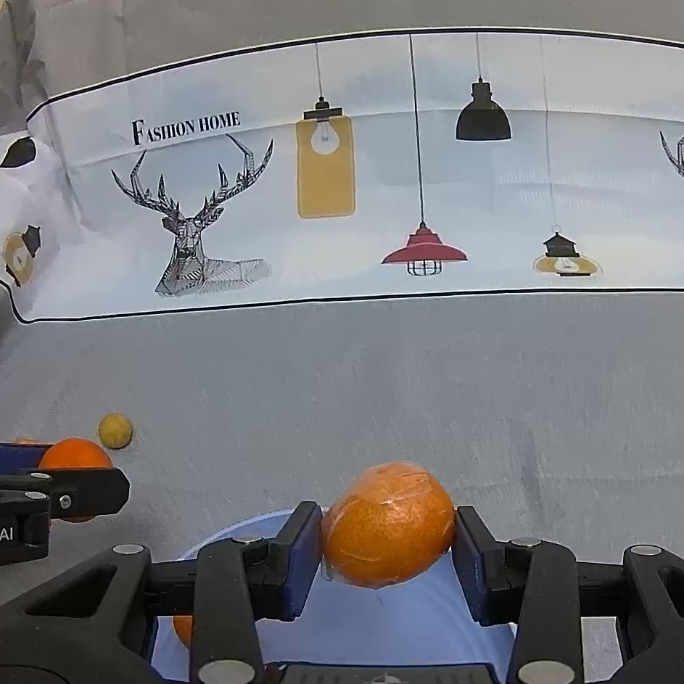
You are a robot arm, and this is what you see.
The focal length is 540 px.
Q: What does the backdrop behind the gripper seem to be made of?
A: It seems to be made of fabric, with a printed white panel and dark edging.
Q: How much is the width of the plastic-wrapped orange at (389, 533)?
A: 3.7cm
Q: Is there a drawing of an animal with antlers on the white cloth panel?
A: Yes, a deer.
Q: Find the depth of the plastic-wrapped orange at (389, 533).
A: 12.8cm
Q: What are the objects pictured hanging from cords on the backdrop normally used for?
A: They are hanging lamps, normally used to light a room.
